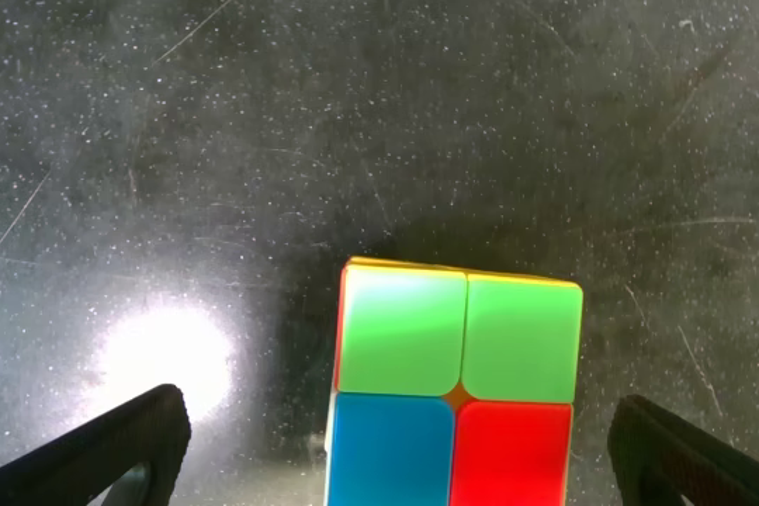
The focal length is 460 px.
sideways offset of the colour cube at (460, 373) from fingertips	Right: 1.2 centimetres
